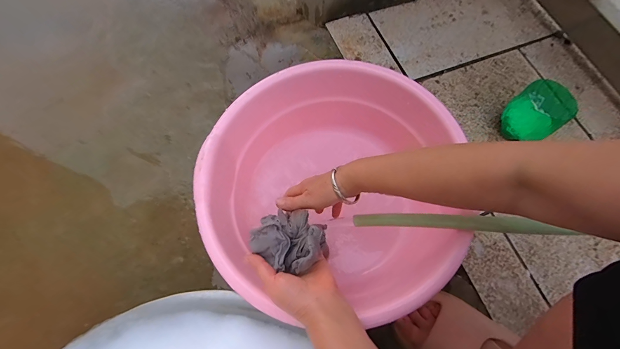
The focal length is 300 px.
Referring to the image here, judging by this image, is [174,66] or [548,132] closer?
[548,132]

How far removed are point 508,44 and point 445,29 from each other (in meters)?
0.154

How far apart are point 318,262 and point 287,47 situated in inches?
21.42

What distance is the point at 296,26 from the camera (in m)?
0.776

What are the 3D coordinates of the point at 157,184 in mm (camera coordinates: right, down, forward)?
(-317, 21, 630)

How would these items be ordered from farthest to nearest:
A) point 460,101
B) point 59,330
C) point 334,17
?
point 334,17
point 460,101
point 59,330

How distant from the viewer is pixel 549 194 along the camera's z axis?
0.780 feet

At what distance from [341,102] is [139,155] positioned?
444mm

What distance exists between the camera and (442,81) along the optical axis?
677 mm

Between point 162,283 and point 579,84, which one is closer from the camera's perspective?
point 162,283

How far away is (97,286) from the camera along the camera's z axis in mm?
570

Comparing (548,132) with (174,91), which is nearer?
(548,132)

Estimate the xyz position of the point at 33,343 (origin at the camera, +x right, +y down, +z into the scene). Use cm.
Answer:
(-48.1, 29.4, 52.7)

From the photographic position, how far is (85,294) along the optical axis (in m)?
0.561

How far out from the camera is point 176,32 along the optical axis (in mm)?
791

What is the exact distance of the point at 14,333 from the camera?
1.744 feet

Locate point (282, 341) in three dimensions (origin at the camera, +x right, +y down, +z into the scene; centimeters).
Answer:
(-3.8, 23.2, 41.9)

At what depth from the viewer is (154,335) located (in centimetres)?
38.4

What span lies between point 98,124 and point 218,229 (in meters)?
0.471

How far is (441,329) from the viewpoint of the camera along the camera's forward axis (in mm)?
466

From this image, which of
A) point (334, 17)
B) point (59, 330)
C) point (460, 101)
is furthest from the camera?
point (334, 17)

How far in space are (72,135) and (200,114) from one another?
0.275 meters

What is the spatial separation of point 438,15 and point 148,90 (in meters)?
0.735
